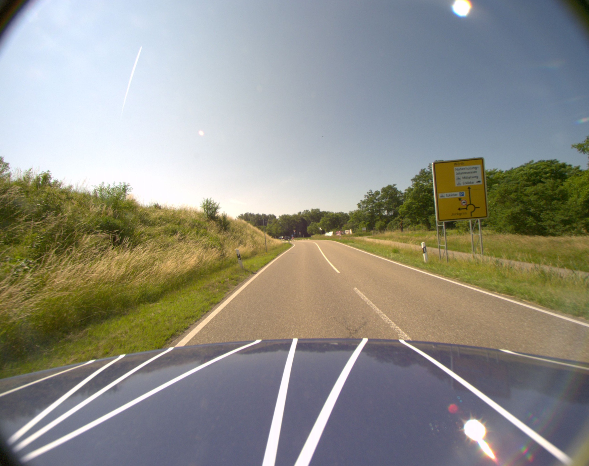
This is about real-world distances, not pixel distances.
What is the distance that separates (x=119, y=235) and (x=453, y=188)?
14885mm

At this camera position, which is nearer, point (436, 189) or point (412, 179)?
point (436, 189)

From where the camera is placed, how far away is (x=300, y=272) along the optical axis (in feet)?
29.5

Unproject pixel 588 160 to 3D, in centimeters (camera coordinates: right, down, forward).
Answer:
(2613, -666, 1845)

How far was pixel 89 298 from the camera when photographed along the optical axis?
13.4 ft

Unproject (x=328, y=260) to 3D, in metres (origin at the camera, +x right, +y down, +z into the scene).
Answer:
(1.91, 1.49, 12.21)

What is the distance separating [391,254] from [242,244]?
12.3m

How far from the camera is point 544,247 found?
1344 cm

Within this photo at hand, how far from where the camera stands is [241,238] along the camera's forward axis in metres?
21.8

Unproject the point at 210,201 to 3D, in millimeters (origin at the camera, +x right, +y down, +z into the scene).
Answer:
(-8317, -3274, 20109)

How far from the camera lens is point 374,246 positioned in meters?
19.4

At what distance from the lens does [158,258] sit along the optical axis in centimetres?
806

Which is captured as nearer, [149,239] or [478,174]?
[149,239]

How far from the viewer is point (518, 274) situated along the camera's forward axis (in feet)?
24.6

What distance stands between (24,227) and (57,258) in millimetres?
1808

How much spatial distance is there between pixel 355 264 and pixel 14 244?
11516 millimetres

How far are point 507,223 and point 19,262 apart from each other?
33.5 m

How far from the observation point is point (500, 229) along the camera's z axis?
2222cm

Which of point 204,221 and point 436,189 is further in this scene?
point 204,221

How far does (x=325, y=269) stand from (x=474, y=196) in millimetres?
7880

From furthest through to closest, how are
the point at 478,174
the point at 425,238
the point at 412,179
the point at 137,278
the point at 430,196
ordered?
1. the point at 412,179
2. the point at 430,196
3. the point at 425,238
4. the point at 478,174
5. the point at 137,278

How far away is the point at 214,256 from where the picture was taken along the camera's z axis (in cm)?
1056

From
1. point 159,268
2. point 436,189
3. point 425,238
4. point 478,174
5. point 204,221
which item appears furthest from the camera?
point 425,238
